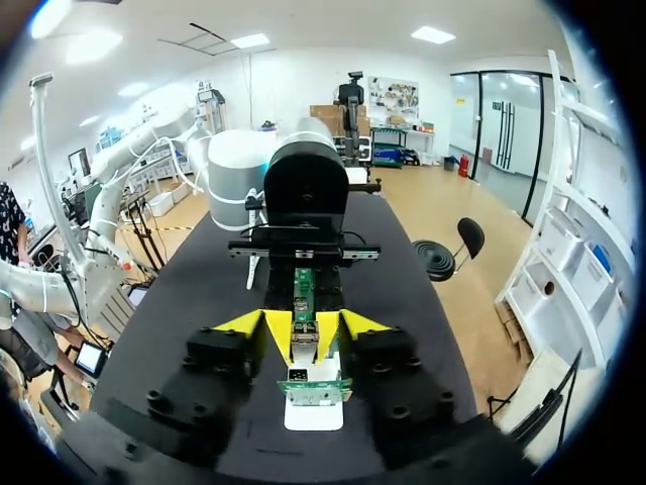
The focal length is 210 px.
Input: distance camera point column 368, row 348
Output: 71 millimeters.
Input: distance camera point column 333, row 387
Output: 154 millimeters.
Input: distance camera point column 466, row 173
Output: 3334 millimeters.
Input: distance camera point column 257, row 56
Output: 2802 millimeters.
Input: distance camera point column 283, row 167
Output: 137 millimeters.
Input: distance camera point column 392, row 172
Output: 3409 millimeters.
